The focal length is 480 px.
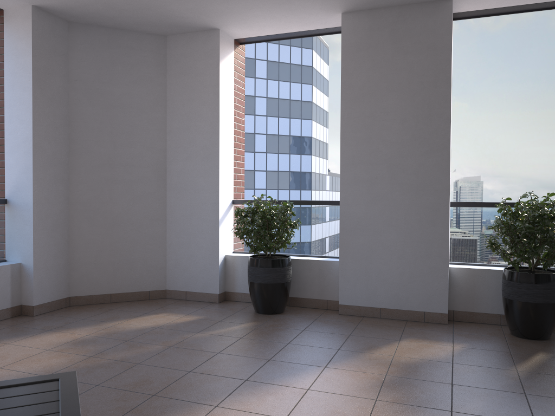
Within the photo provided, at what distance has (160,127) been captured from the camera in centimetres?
527

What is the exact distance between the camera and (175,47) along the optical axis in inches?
206

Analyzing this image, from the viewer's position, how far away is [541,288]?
3775mm

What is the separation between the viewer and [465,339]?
3877 millimetres

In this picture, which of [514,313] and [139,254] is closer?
[514,313]

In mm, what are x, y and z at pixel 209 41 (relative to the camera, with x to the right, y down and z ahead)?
(-721, -1762, 5097)

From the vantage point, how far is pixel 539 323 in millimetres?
3811

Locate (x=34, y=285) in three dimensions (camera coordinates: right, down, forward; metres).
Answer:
(-2.28, 0.73, 4.52)

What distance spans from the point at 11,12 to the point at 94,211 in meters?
2.03

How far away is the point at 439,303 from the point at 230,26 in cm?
343

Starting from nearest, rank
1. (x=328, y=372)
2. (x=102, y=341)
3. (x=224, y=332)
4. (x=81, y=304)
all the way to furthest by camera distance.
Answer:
1. (x=328, y=372)
2. (x=102, y=341)
3. (x=224, y=332)
4. (x=81, y=304)

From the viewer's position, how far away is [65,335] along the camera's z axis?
3.93m

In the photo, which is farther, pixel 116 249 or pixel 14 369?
pixel 116 249

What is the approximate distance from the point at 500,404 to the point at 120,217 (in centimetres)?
394

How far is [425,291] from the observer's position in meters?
4.38

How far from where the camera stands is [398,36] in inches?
174

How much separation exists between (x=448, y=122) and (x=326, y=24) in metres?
1.64

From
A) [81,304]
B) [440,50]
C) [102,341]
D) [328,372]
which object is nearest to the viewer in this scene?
[328,372]

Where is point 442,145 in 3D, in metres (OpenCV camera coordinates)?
(1.48, -0.56, 4.30)

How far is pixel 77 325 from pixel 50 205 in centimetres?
125

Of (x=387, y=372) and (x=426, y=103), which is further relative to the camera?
(x=426, y=103)

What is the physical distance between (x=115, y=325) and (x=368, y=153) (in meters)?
2.77

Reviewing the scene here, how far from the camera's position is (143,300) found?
5244 millimetres
